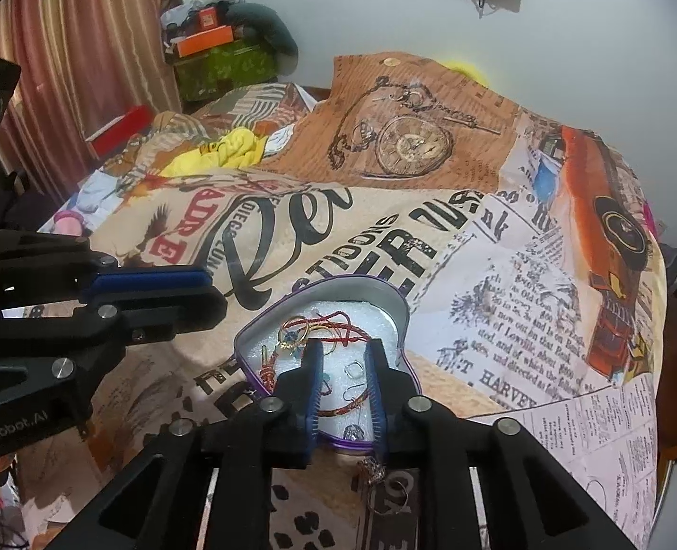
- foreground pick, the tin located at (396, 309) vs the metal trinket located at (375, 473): metal trinket
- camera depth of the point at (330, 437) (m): 0.12
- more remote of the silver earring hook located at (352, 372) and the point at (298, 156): point at (298, 156)
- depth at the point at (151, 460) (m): 0.05
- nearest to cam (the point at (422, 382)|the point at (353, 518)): point at (353, 518)
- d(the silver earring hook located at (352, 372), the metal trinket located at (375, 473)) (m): 0.06
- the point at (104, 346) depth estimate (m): 0.06
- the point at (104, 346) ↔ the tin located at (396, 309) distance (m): 0.15
